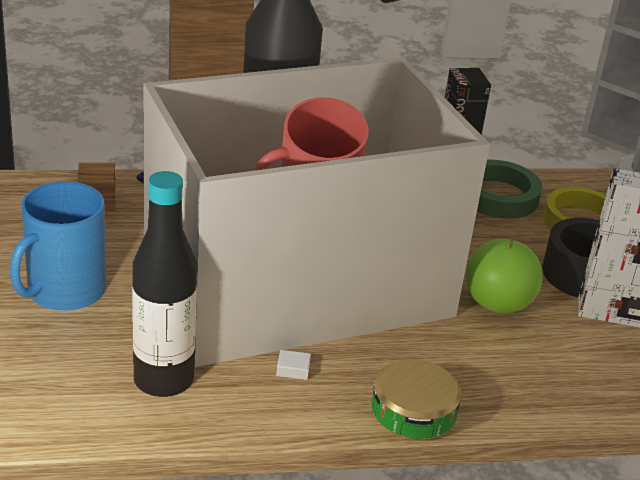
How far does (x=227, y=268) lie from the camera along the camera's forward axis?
1.09 meters

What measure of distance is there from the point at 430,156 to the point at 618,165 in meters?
0.48

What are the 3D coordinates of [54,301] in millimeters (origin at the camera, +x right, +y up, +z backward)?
(-280, -65, -1201)

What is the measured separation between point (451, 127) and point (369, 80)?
0.13 m

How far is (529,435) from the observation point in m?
1.11

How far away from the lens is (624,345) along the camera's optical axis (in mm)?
1241

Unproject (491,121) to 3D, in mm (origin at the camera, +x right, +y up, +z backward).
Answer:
(473, 327, -3136)

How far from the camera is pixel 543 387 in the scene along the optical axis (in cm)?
117.2

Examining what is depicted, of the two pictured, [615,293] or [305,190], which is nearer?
[305,190]

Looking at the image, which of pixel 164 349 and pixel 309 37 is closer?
pixel 164 349

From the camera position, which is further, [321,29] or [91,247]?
[321,29]

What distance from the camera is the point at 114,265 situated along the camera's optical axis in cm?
128.1

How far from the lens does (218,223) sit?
1061 mm

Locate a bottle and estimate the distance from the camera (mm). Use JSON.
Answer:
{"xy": [164, 295], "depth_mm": 1041}

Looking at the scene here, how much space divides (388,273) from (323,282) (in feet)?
0.24

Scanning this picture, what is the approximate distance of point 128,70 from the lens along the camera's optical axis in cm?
320.1

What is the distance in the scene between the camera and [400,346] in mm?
1207

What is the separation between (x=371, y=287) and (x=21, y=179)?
1.631 ft
